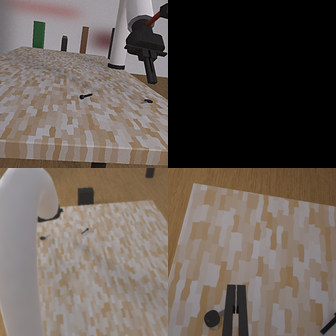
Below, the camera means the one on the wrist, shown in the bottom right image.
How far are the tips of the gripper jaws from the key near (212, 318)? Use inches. 3.1 inches away.
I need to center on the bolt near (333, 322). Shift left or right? Should be right.
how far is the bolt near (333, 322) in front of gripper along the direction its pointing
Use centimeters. Approximately 1.6 centimeters.
